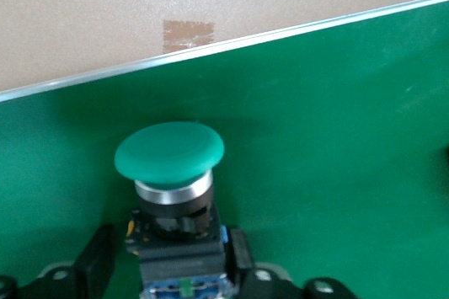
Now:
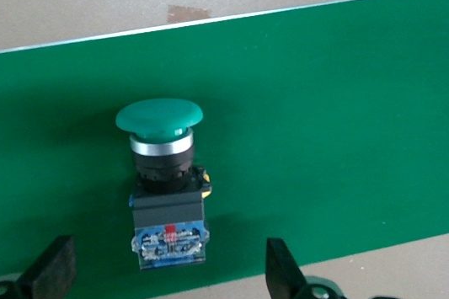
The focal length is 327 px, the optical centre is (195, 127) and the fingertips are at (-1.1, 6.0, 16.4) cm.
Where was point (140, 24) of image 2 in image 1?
[133, 46]
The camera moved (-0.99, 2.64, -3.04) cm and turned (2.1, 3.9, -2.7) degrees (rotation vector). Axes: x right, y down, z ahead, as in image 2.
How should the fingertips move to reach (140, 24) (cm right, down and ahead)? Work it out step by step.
In image 1: (133, 46)
Lens distortion: small
Without the rotation = (133, 46) rotated by (-2.1, -3.9, 2.7) degrees = (114, 54)
Parallax in y = 54 - 24 = 30 px
Pixels from centre = 54 - 127 = -73 px
Depth = (focal length * move down - pixels from centre * move ahead) / parallax = (327 * 2.64 - (-73) * (-3.04)) / 30 = (863.28 - 221.92) / 30 = 641.36 / 30 = 21.4 cm
Right of the camera = (x - centre x) * depth / focal length = (140 - 195) * 21.4 / 327 = -3.6 cm
Down from the camera = (y - centre y) * depth / focal length = (24 - 127) * 21.4 / 327 = -6.7 cm
From the fingertips = (right, down, depth) - fingertips = (-3.6, -6.7, 21.4) - (-1.1, 6.0, 16.4) = (-2.5, -12.7, 5.0) cm
Between the fingers? no
